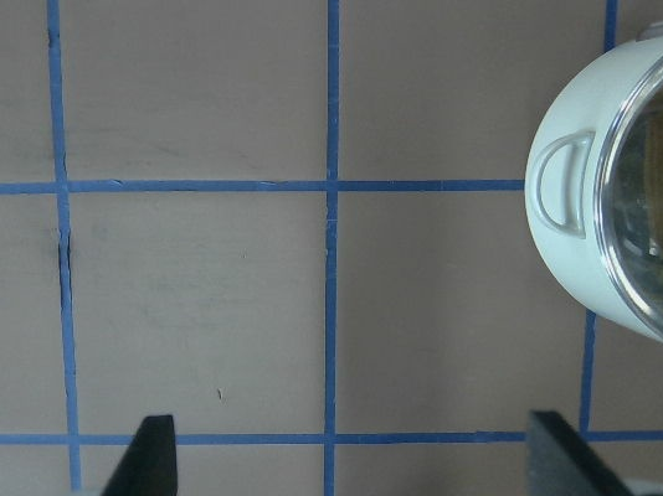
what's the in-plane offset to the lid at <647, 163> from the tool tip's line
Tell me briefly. 281 mm to the right and 71 mm up.
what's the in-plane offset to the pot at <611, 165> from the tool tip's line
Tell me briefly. 194 mm to the right and 70 mm up.
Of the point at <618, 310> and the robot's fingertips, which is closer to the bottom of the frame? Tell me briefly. The robot's fingertips are nearer the bottom of the frame than the point at <618, 310>.
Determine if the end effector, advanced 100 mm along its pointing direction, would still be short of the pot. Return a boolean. true
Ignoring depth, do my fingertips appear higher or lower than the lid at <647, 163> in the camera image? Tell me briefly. The fingertips are lower in the camera image.
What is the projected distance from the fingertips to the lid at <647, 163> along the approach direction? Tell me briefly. About 334 mm.
